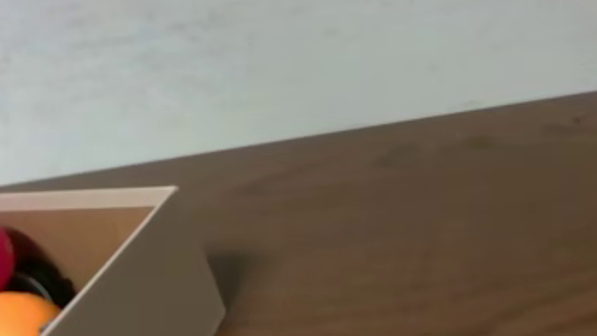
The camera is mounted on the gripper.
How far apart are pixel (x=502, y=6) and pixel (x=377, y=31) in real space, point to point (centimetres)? 12.8 centimetres
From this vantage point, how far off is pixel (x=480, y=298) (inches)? 13.6 inches
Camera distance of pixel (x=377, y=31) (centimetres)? 56.9 centimetres
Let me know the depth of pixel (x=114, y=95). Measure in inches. 24.8 inches
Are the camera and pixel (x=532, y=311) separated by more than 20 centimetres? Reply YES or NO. YES
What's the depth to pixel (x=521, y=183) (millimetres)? 452 millimetres
